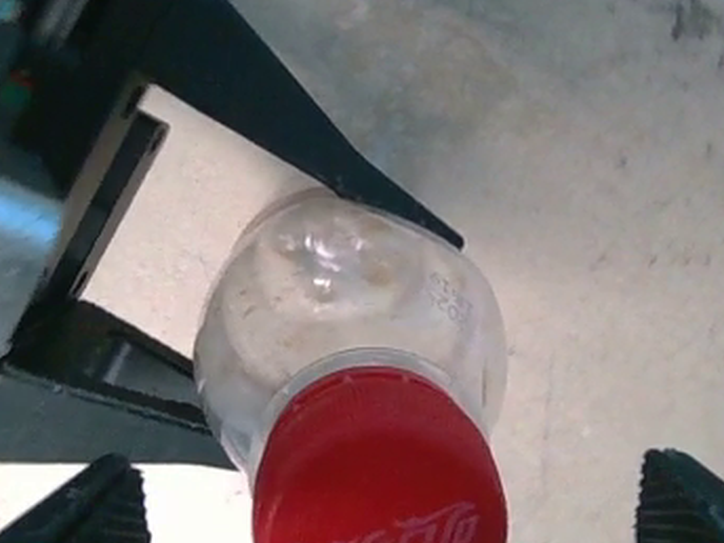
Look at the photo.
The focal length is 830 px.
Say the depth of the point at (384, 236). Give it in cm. The point at (384, 236) sits about 16.5 centimeters away.
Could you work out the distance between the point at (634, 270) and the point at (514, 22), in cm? Roughly 11.4 centimeters.
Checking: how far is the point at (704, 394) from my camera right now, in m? Depth: 0.337 meters.
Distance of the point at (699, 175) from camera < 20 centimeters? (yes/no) No
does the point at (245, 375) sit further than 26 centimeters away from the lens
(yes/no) No
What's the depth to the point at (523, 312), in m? About 0.338 meters.
